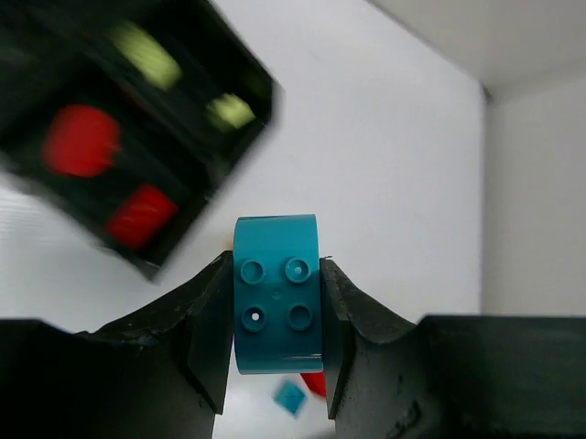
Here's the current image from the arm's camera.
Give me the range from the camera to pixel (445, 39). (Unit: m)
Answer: 0.709 metres from the camera.
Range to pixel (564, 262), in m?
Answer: I'd say 0.728 metres.
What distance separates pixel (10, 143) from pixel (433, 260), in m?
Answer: Close to 0.674 metres.
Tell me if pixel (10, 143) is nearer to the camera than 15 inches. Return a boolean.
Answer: true
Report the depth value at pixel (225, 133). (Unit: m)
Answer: It's about 0.428 metres away.
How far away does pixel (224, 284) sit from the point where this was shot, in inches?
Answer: About 4.5 inches from the camera.
